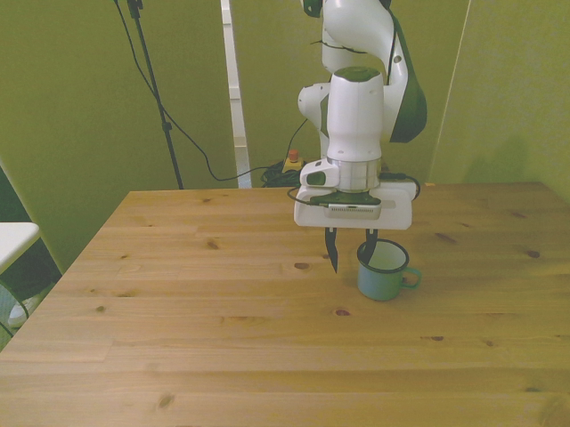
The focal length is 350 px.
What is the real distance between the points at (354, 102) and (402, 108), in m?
0.120
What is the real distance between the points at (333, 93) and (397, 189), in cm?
18.2
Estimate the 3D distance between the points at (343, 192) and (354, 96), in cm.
15.1
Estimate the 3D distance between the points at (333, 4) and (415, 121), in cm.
28.0
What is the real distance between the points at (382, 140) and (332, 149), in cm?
12.0
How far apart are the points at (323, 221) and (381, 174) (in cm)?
12.4
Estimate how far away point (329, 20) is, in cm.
67.1
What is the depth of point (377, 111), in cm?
50.6
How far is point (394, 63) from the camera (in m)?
0.622
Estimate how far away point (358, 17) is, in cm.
64.0
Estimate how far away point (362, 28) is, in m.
0.647
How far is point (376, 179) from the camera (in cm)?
55.6
